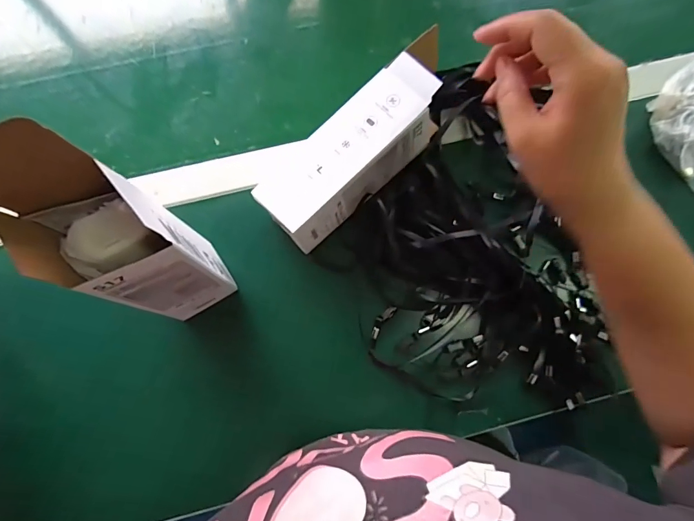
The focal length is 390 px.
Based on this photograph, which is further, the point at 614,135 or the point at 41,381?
the point at 41,381

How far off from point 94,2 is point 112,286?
57.2cm

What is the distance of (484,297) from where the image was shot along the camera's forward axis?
1.248 feet

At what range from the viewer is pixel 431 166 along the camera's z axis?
0.418 m

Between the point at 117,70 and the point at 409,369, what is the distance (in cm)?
46.2

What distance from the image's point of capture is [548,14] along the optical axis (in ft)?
0.719

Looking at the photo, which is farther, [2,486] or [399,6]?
[399,6]

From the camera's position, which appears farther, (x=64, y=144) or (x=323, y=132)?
(x=323, y=132)

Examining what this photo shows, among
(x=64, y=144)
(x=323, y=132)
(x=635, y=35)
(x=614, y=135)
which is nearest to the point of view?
(x=64, y=144)

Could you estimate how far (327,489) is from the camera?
21.4cm

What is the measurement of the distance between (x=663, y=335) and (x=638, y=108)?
299 mm

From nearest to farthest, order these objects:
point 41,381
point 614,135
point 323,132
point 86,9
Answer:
point 614,135 → point 323,132 → point 41,381 → point 86,9

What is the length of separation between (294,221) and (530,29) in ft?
0.710

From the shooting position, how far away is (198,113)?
437mm

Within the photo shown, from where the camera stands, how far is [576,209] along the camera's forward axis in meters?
0.253

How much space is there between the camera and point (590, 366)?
37.9 centimetres

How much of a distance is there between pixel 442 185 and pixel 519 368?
0.660 feet

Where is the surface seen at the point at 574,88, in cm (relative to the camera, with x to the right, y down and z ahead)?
(12.8, -9.6, 21.8)

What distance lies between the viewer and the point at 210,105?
0.438 m

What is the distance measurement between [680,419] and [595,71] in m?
0.236

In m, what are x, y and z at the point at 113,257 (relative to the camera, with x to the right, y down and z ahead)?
(-0.141, -0.002, 0.234)

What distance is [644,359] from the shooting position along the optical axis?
0.919 feet

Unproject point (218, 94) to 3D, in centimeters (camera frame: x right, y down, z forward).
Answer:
(-14.6, -18.9, 44.0)
